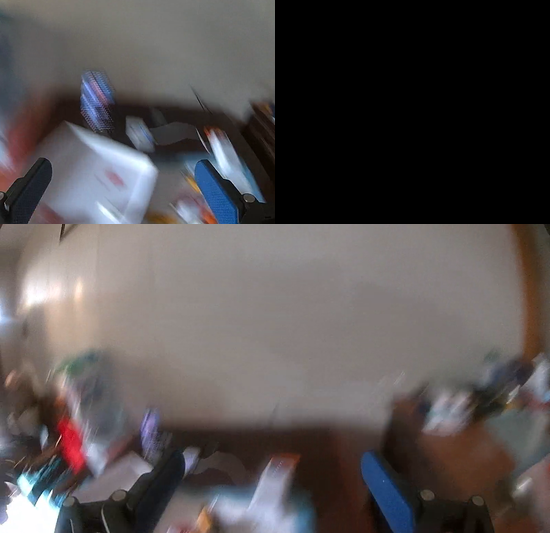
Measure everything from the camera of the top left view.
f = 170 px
I'd like the distance from the camera to pixel 265,139. Report lengths in inches. -> 30.2in.
Distance of pixel 46,9 from the lens? Report lengths in inches. -> 22.4in.
Depth of the large white box seen at 94,195 from the viewer? Report lengths in inches. -> 14.3in.
